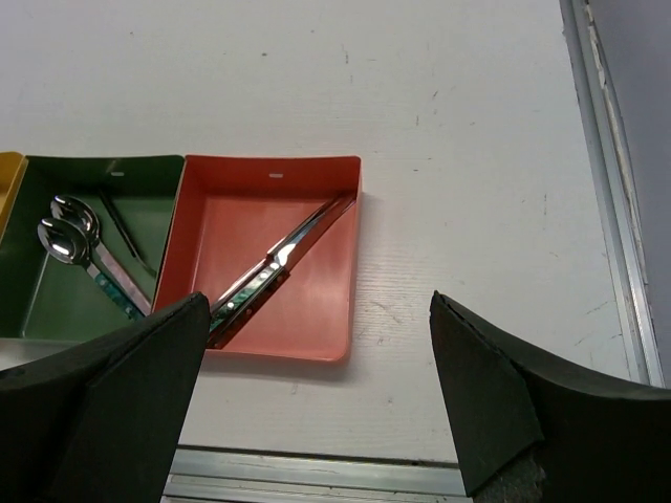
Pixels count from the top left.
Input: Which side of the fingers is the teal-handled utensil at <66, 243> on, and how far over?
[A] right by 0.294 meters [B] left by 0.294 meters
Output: [B]
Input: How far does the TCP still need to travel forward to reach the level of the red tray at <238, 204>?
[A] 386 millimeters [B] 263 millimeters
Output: [B]
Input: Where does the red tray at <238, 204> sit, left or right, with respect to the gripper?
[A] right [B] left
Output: [B]
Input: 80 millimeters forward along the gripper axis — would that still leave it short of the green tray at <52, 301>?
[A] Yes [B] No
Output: [A]
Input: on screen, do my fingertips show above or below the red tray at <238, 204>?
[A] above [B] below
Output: [B]
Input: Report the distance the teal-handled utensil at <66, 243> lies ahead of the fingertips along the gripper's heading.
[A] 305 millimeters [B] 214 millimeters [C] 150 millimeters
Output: [B]
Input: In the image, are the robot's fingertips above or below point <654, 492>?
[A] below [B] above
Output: [B]
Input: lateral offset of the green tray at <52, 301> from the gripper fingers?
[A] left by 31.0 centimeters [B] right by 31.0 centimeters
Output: [A]
